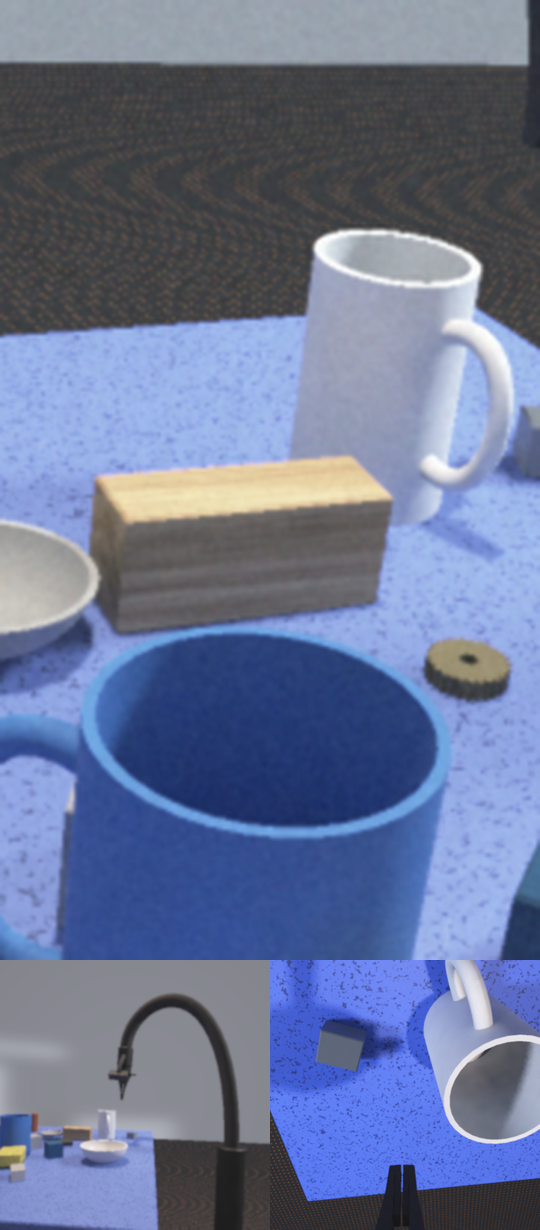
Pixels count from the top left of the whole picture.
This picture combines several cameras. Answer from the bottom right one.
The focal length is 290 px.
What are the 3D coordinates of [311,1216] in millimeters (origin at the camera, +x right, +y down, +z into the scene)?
(-565, 732, 1737)

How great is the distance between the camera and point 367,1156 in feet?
1.029

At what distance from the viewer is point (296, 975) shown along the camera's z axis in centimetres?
21.4

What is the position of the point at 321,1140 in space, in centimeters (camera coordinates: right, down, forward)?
(-8.7, 4.8, 29.9)

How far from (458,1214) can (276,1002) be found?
184.1cm

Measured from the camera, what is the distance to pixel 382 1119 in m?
0.288

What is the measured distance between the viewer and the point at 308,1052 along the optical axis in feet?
0.808

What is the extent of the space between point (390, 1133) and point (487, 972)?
0.175 m

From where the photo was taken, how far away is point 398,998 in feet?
0.739

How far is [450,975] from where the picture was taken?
18.8 centimetres

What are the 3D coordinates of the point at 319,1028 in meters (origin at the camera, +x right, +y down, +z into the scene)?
(-0.070, -0.055, 0.235)

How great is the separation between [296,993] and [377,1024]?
66 millimetres

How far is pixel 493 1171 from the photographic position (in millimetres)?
336

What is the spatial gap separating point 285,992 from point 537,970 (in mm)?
195

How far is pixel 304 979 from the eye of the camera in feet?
0.706

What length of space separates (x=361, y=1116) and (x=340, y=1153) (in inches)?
2.20

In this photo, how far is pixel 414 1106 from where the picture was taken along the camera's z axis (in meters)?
0.281

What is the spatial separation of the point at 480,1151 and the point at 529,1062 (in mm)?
155
